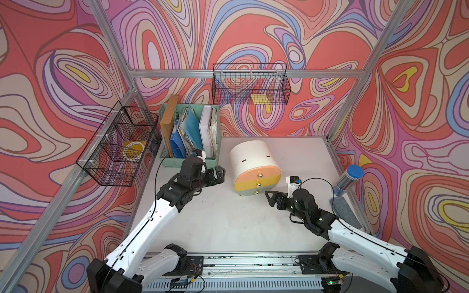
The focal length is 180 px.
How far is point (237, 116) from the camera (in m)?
1.142
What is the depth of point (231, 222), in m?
0.873
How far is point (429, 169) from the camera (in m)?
0.619
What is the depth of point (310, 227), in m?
0.604
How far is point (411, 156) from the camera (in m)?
0.678
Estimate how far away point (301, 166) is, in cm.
109.2
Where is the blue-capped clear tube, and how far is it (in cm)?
(353, 173), 80.9 cm
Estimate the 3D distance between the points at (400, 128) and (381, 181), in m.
0.251
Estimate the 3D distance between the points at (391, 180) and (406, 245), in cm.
25.7
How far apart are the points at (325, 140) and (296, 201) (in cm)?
78.6
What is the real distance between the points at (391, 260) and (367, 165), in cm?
59.9
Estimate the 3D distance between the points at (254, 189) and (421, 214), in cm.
63.5
